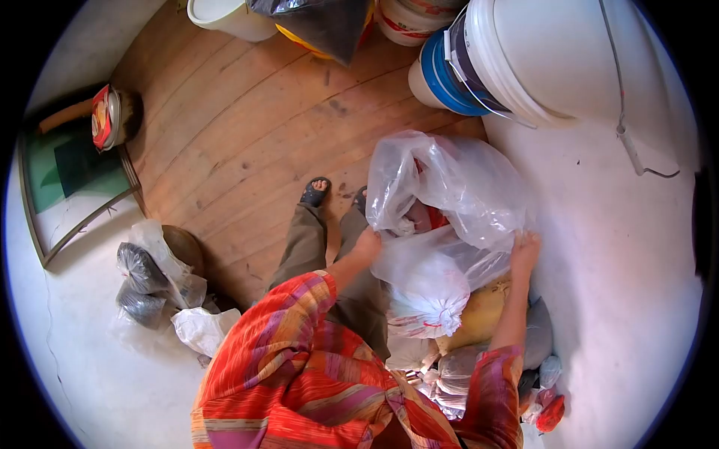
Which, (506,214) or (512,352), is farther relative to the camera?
(506,214)

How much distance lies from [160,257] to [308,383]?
1166 millimetres

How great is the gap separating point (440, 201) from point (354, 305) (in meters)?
0.38

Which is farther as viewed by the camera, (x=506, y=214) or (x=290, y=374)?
(x=506, y=214)

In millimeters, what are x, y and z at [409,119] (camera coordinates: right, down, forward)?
(235, -490, 970)

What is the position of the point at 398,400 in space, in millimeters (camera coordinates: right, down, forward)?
(43, 193, 196)

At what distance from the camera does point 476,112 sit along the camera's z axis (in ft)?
1.75

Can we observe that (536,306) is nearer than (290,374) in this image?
No

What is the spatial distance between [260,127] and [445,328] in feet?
3.67

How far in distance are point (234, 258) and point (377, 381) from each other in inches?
52.75

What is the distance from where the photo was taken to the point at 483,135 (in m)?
0.94

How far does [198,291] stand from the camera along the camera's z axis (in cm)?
101.3

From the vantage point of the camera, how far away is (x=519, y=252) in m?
0.42

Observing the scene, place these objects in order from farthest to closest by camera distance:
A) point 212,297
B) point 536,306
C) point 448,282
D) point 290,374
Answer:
point 212,297, point 536,306, point 448,282, point 290,374

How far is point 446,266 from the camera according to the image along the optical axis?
724 millimetres

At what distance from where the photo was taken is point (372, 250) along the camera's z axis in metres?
0.54

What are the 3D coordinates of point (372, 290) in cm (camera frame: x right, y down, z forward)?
(3.9, 18.7, 64.6)

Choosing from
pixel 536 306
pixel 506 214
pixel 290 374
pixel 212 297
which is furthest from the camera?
pixel 212 297

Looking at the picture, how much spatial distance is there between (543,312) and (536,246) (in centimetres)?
78.3

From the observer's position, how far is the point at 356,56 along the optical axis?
807 millimetres

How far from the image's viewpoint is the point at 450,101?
1.856 feet

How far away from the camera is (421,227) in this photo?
893 millimetres

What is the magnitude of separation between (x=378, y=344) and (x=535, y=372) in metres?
1.10
